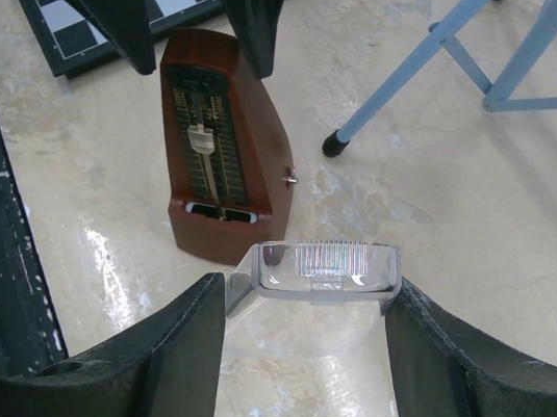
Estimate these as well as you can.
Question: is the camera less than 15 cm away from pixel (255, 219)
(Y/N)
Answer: N.

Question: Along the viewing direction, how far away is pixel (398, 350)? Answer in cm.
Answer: 12.3 cm.

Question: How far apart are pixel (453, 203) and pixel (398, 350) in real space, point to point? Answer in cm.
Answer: 32.5 cm.

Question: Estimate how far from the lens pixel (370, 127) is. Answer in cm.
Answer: 44.7 cm.

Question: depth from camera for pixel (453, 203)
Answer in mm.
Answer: 417 mm.

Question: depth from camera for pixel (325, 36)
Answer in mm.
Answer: 487 mm.

